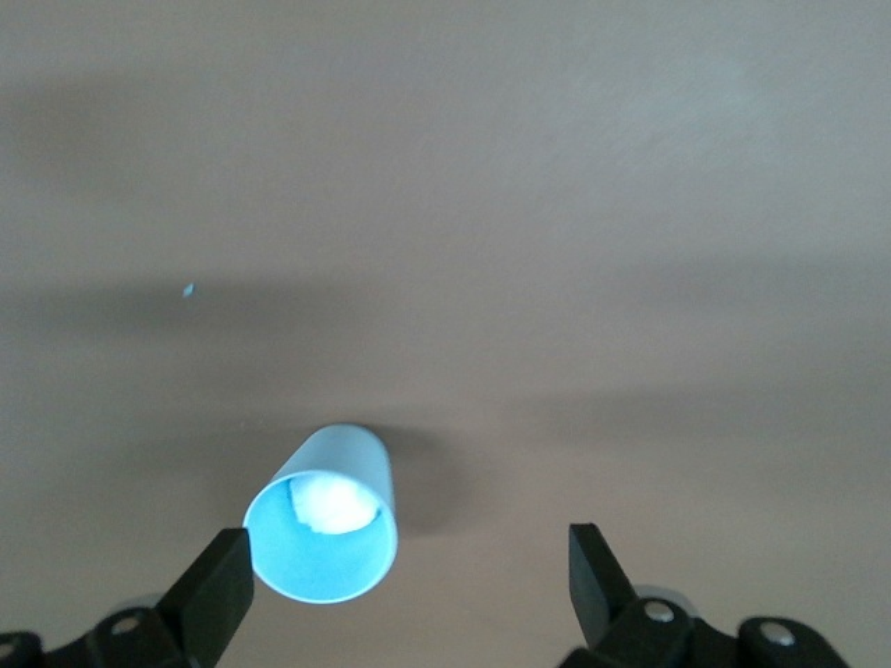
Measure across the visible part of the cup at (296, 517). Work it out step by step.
Real size ≈ 7.3 cm
Edge pixels: (243, 523), (394, 508)
Apparent size = √((394 − 243)² + (523 − 508)²) = 152 px
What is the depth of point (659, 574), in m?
0.370
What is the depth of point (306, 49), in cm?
28.6
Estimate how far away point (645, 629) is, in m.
0.098
